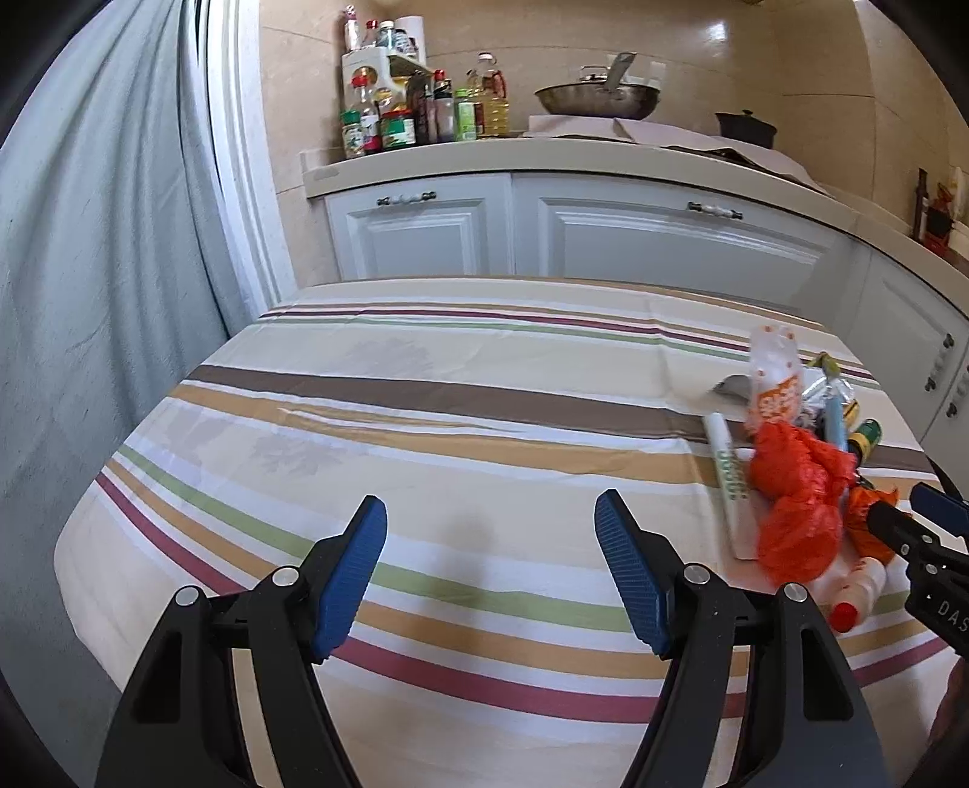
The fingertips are 1.8 inches off the work surface.
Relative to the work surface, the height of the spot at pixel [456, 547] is 0.0 inches.
